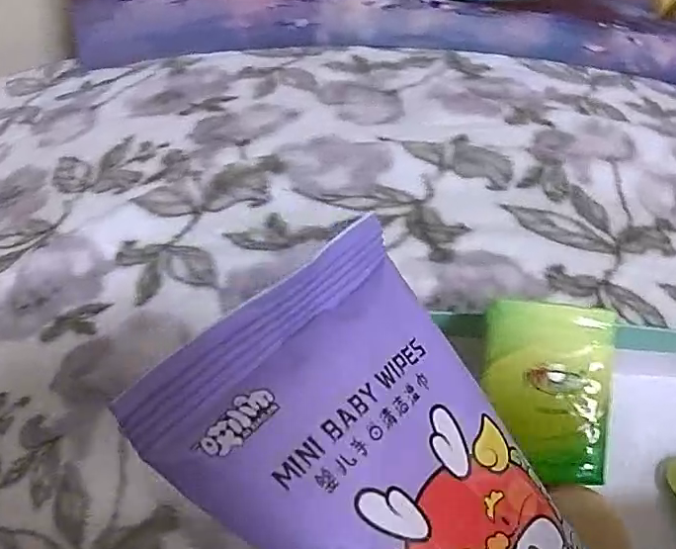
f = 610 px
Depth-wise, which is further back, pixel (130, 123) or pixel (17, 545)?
Pixel (130, 123).
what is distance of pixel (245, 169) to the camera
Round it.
0.32 m.
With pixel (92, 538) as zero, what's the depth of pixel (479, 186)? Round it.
0.12 m.
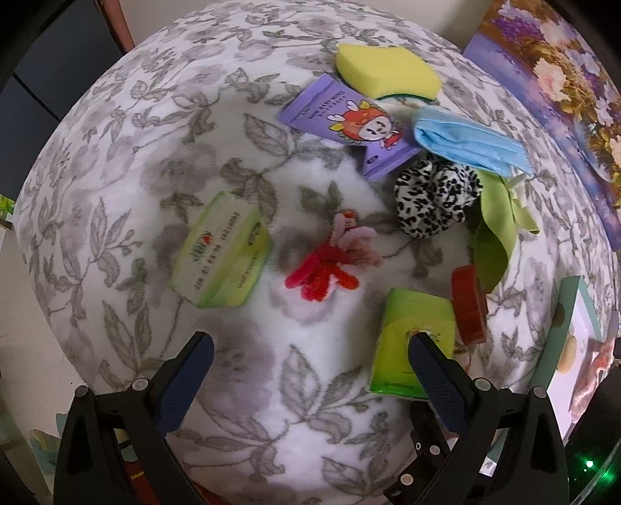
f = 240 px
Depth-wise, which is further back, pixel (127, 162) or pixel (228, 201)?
Pixel (127, 162).
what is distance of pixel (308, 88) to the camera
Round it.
0.15 m.
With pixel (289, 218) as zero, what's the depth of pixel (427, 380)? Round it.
-0.07 m.
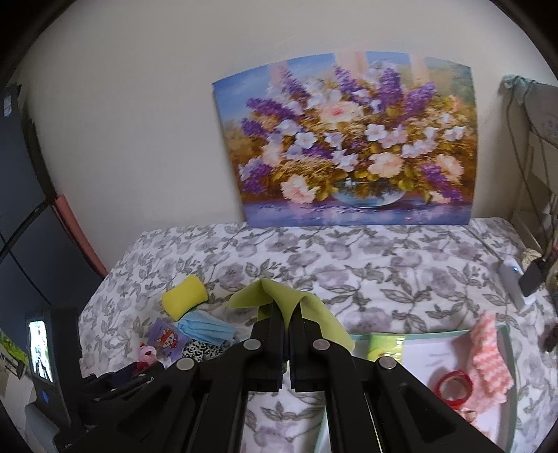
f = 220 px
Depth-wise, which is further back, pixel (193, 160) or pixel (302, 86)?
Pixel (193, 160).
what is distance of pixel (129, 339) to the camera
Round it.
0.35 m.
